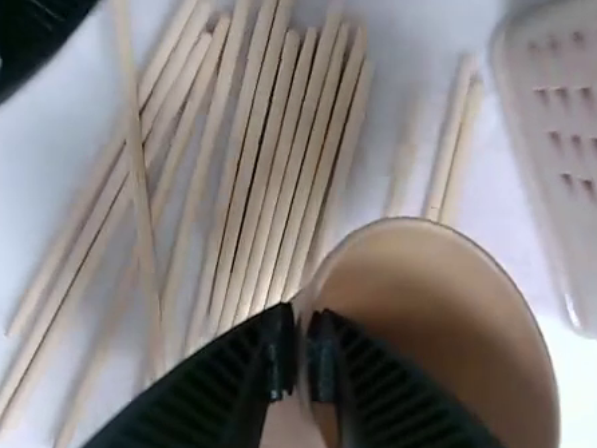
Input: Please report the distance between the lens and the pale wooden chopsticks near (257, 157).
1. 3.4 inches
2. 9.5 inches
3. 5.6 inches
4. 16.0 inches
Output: 2
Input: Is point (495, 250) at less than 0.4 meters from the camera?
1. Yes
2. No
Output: 1
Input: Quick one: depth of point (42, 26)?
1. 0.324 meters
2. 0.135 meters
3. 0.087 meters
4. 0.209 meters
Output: 2
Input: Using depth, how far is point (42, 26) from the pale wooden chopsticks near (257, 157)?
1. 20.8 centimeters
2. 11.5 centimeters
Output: 2
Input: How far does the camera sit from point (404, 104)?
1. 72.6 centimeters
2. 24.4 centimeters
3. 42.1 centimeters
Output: 2
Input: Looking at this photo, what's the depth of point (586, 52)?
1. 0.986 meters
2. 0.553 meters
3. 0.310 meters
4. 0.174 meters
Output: 4
